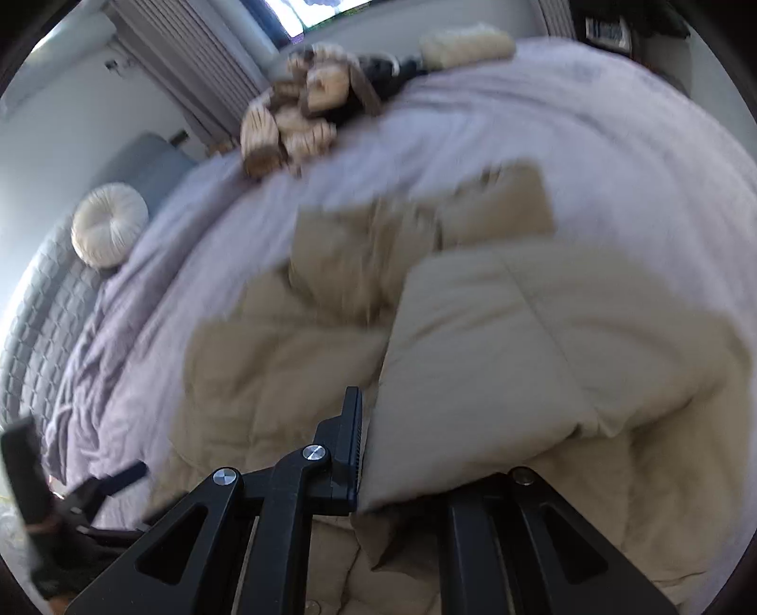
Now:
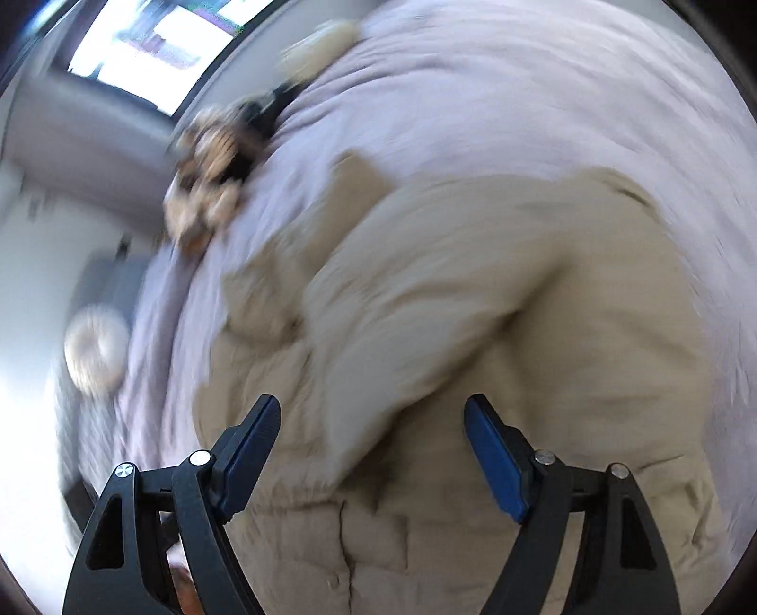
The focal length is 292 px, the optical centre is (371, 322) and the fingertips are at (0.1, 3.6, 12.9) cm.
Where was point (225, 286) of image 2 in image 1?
[302, 224]
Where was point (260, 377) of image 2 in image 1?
[313, 348]
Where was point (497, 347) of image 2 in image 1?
[626, 442]
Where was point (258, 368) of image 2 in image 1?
[310, 336]
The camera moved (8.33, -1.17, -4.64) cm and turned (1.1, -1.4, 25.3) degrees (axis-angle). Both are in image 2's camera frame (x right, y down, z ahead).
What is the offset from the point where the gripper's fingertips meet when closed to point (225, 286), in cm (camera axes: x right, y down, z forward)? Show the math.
In image 1: (302, 224)
Lens distortion: too large to triangulate
Depth ≈ 30.6 cm
Right of the camera ≈ -16.8 cm
Down from the camera ≈ -4.2 cm
From the fingertips = (right, down, depth) − fingertips = (-16.8, -4.2, 30.6) − (0.1, 3.6, 12.9) = (-16.9, -7.8, 17.7) cm
Between the fingers? no
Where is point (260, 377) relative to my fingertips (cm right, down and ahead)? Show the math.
In image 1: (313, 348)
Lens distortion: too large to triangulate
Depth ≈ 26.7 cm
Right of the camera ≈ -10.8 cm
Down from the camera ≈ 5.4 cm
From the fingertips = (right, down, depth) − fingertips = (-10.8, 5.4, 26.7) − (0.1, 3.6, 12.9) = (-10.9, 1.8, 13.8) cm
Between the fingers? no
